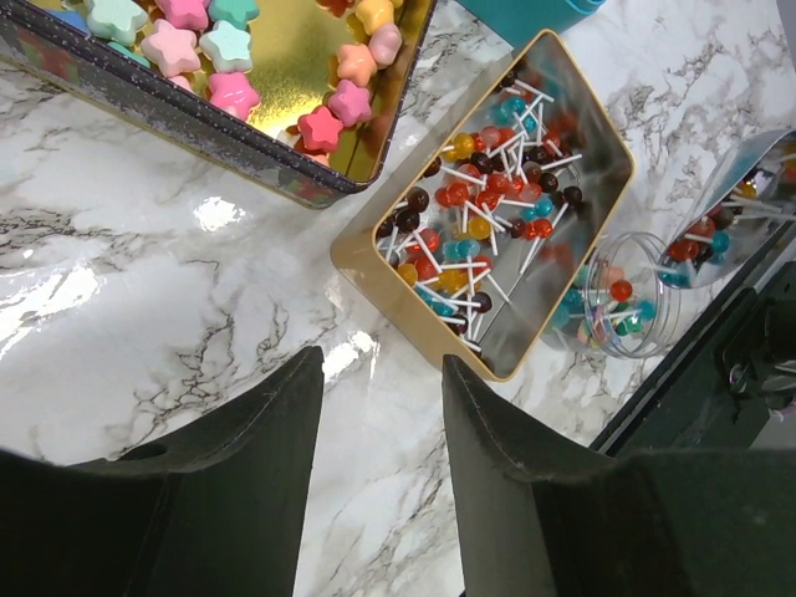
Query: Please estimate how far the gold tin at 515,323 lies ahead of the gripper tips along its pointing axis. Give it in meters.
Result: Roughly 0.118 m
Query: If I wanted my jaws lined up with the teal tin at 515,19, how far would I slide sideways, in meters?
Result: Right by 0.082 m
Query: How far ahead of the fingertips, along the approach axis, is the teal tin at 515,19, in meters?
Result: Roughly 0.269 m
